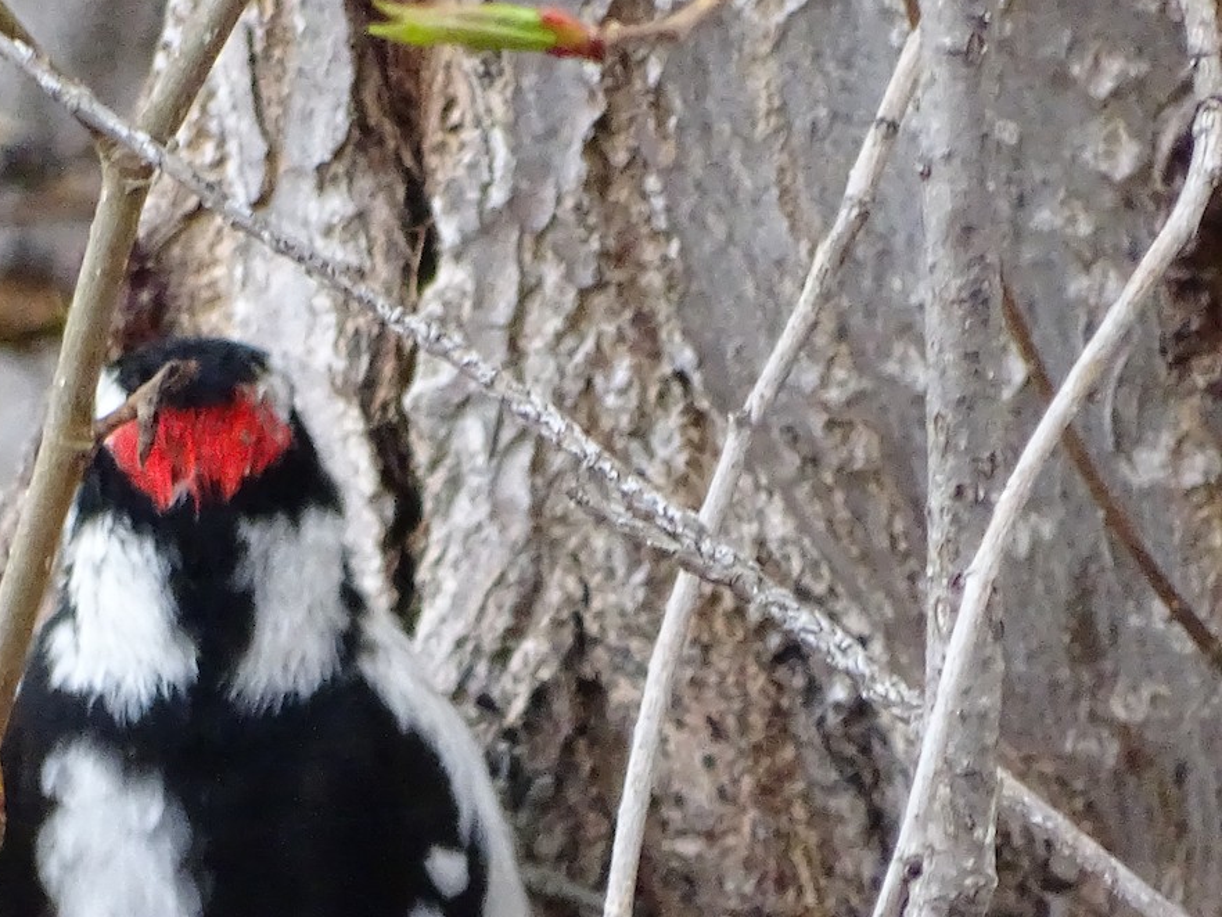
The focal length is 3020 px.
Looking at this picture, how long is the red-tipped bud at (489,28)?
A. 0.5 inches B. 1.0 inches
B

Could you estimate how far the red-tipped bud at (489,28) is from the camera?
A. 7.8 inches B. 12.8 inches C. 4.8 inches
B

Teleop here, how wide is the red-tipped bud at (489,28) so I can set the jaws? Report lengths in inches.
0.2 inches

